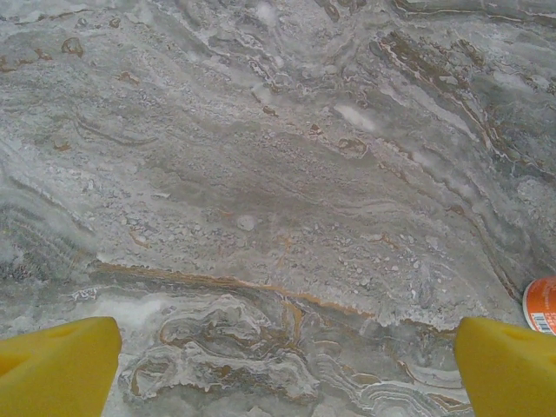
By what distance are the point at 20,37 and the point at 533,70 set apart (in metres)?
0.407

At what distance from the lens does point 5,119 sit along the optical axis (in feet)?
0.670

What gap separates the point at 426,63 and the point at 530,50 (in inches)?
4.54

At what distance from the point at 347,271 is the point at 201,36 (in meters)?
0.197

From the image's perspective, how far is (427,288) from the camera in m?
0.219

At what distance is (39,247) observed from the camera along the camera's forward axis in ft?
0.610

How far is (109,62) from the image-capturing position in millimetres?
229

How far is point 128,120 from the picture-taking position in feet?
0.717

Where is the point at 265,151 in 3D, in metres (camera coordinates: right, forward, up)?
(-0.011, 0.229, 0.039)

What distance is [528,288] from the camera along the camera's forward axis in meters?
0.226

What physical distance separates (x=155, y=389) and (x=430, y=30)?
339 millimetres

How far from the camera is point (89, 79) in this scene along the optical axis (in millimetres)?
223

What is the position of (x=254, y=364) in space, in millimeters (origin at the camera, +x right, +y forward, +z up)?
(-15, 187, -86)

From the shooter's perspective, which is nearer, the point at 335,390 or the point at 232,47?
the point at 335,390

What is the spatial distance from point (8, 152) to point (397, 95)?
0.266 m

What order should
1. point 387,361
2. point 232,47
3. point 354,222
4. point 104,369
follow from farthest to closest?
point 232,47 > point 354,222 > point 387,361 > point 104,369

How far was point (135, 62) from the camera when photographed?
0.233 metres

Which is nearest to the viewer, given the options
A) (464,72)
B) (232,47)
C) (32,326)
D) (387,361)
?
(32,326)

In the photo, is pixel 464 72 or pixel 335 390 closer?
pixel 335 390

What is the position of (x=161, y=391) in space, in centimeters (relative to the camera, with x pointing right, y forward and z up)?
(-6.3, 17.5, -9.4)

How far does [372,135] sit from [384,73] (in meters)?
0.060

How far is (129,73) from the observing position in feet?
0.752

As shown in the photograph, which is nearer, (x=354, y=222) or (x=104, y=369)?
(x=104, y=369)
